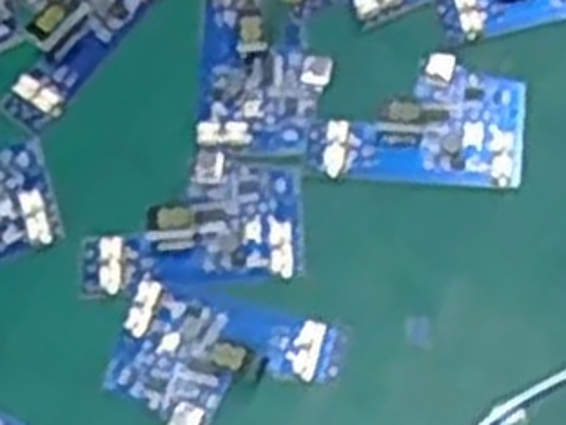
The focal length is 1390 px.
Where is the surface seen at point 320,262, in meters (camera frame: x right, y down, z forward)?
(0.010, 0.013, 0.374)

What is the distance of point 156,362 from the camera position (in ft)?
1.224

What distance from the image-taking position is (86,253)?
384mm

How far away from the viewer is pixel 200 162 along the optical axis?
38.8 centimetres

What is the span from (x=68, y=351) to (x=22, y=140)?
6.3 cm

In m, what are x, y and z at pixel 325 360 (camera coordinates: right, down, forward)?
(0.011, 0.039, 0.365)

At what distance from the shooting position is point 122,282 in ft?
1.247

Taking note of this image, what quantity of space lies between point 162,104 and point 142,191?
0.027m

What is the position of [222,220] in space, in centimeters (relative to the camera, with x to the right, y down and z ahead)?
(-1.6, 0.2, 38.3)

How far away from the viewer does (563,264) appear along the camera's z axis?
1.192ft

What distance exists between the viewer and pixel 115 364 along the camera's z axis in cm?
37.4

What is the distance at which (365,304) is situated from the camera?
0.369 meters

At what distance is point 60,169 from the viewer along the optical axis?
39.5cm

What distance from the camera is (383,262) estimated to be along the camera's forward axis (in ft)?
1.220

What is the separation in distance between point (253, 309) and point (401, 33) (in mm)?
89

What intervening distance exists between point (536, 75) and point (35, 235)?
0.475ft

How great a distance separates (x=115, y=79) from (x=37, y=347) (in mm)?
79
